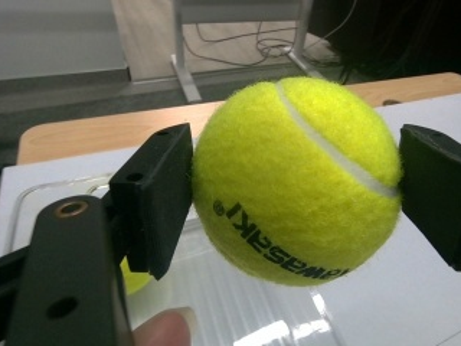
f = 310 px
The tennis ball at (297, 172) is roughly 6.6 centimeters across.
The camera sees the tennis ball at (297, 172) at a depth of 8.3 centimeters.
